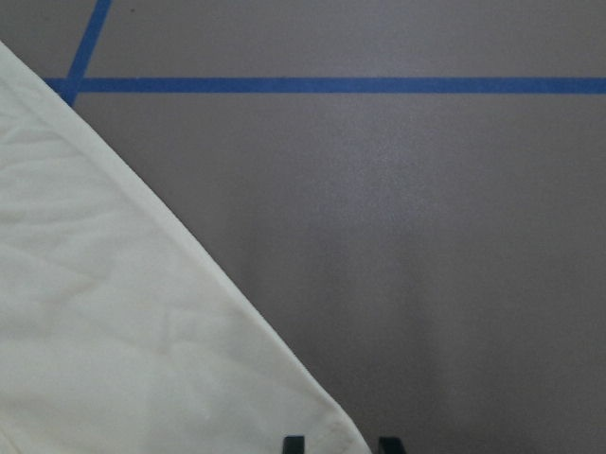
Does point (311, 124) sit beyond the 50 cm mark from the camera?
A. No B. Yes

A

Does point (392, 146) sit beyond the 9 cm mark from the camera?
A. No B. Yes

B

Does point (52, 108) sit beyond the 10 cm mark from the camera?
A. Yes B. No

A

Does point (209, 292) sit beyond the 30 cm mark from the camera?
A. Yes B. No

B

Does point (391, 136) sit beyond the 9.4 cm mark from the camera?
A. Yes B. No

A

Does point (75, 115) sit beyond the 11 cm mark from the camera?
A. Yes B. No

A

